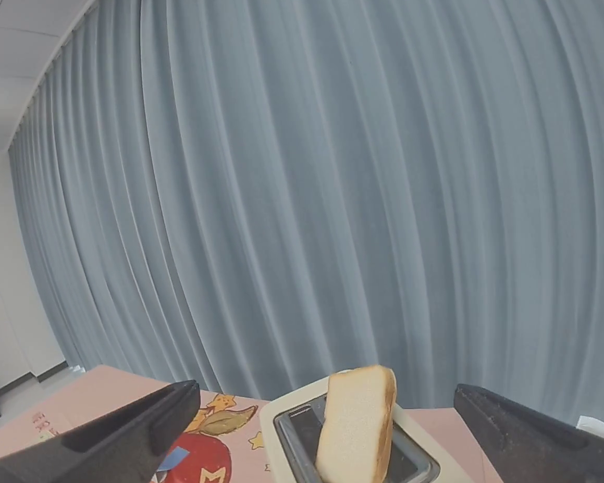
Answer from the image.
* **the bread at (359, 431) camera range:** 16 centimeters.
* **farther from camera (the point at (170, 282) vs the point at (87, 324)):** The point at (87, 324).
* **estimated 3D distance, the bread at (359, 431) to the point at (409, 222):** 69 centimeters.
* **far object the point at (409, 222) vs the point at (361, 412):** The point at (409, 222).
* **distance the point at (346, 209) to the point at (170, 282):** 92 centimeters.
